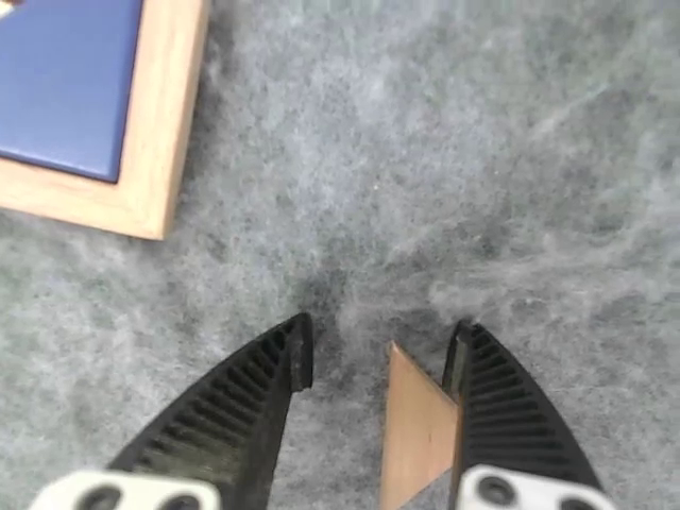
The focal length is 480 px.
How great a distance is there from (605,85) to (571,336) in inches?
2.49

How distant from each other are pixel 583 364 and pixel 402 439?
0.053 m

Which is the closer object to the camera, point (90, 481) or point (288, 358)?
point (90, 481)

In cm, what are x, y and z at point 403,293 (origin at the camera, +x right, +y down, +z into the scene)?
(1.7, 1.1, 12.2)

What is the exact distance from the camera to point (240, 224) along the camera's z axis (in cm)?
11.4

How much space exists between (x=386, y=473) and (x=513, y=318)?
5.4 centimetres

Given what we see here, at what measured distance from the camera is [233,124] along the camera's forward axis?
10.9 cm

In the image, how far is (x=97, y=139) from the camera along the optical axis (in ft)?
0.323

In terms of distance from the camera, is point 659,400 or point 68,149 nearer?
point 68,149

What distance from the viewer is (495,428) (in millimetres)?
92

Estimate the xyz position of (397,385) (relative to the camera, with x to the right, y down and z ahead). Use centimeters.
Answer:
(1.6, 3.4, 12.4)

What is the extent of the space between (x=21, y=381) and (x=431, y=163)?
4.48 inches

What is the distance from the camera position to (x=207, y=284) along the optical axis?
0.117 meters

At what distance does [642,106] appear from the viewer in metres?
0.115

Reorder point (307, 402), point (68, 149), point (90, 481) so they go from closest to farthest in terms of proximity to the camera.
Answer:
point (90, 481)
point (68, 149)
point (307, 402)

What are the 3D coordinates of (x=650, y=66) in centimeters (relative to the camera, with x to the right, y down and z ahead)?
(7.4, -4.3, 11.3)

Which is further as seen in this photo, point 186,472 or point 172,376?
point 172,376

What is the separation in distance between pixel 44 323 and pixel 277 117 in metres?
0.075

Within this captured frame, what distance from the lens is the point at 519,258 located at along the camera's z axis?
0.400 feet

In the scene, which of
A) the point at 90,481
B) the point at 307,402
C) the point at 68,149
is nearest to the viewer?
the point at 90,481

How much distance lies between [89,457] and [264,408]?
6.7cm

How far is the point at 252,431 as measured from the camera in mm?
85

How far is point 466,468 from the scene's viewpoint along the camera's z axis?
83 mm
